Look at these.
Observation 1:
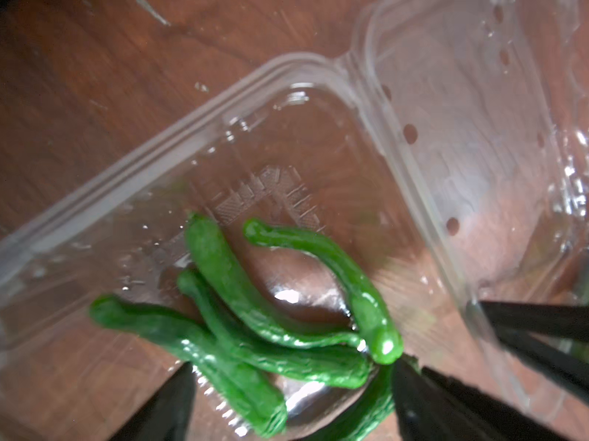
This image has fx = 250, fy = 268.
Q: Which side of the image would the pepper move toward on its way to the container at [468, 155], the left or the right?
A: right
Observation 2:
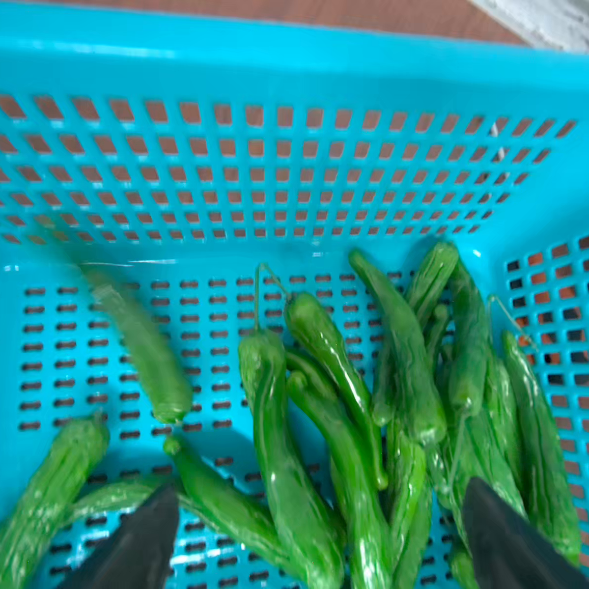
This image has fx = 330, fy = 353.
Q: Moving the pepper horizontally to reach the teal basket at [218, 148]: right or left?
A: left
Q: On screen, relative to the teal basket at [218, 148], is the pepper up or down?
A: down
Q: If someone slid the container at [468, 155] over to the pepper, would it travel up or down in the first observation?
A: down
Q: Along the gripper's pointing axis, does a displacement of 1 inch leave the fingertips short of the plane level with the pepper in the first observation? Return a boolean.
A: false
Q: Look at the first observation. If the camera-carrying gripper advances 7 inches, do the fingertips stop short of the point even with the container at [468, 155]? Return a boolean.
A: false
